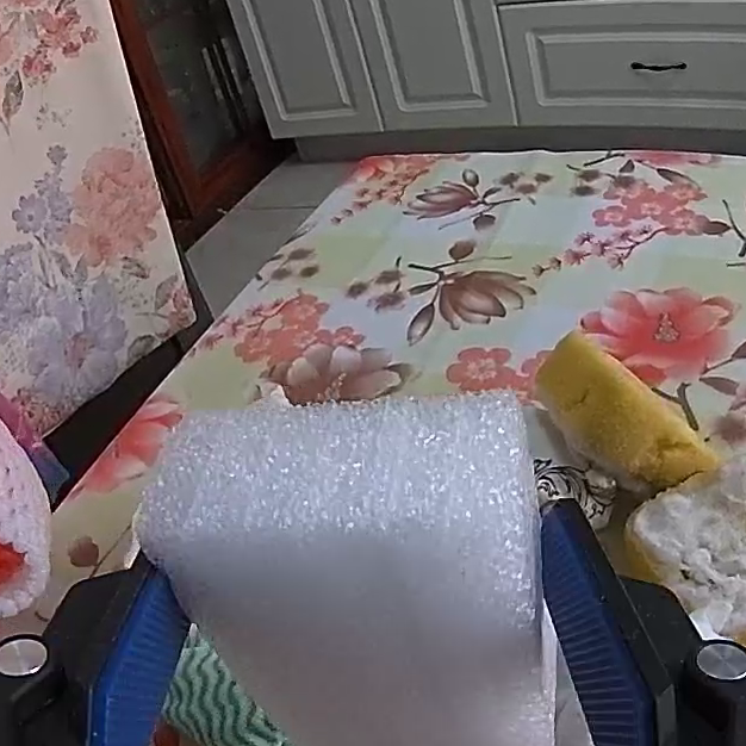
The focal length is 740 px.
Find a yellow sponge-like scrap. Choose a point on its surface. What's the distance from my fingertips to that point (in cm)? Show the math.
Where the fingertips would meet: pixel (376, 540), depth ≈ 12.9 cm
Yellow sponge-like scrap: pixel (607, 412), depth ≈ 22.6 cm
Ahead = object depth - fingertip depth = 22.6 - 12.9 = 9.7 cm
Right of the fingertips ≈ 7.4 cm
Down from the fingertips ≈ -1.2 cm
Total distance = sqrt(ahead^2 + right^2 + down^2) = sqrt(9.7^2 + 7.4^2 + (-1.2)^2) = 12.3 cm
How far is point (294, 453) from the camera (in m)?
0.099
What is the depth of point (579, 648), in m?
0.089
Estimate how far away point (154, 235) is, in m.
0.770
